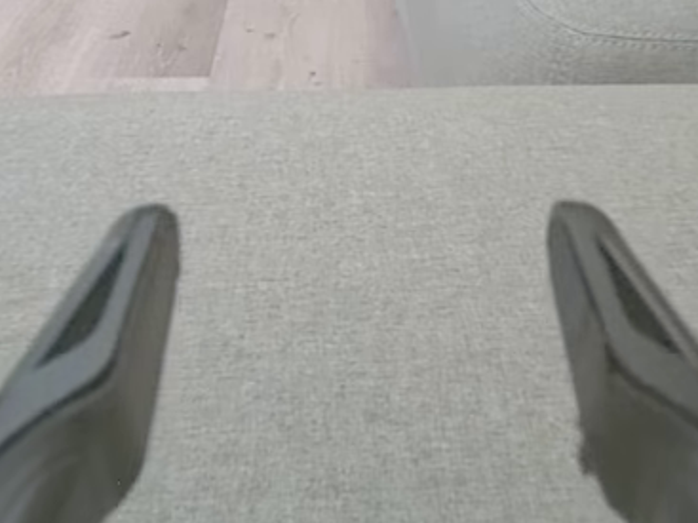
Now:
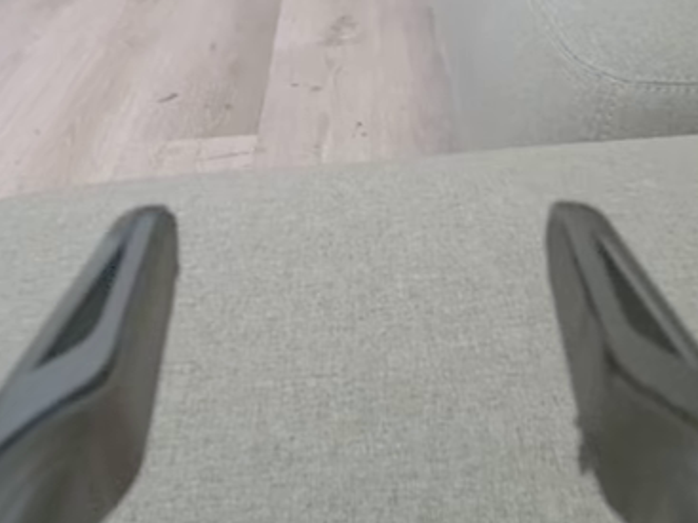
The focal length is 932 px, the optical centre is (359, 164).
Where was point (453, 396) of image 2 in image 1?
[403, 303]
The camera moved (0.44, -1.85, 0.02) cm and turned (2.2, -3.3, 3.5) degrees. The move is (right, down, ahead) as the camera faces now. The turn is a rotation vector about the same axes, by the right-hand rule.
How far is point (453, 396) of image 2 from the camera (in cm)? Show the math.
In image 1: (403, 303)
Lens distortion: small
With the camera's turn undone = (403, 303) rotated by (-2.2, 3.3, -3.5) degrees = (467, 336)
Shift in y = 336 − 396 = -60 px
Pixels from centre = 336 − 164 = 172 px
Depth = (focal length × move down − pixels from centre × move ahead) / shift = (932 × (-1.85) − 172 × 0.02) / (-60) = (-1724.2 − 3.44) / (-60) = -1727.64 / (-60) = 28.8 cm
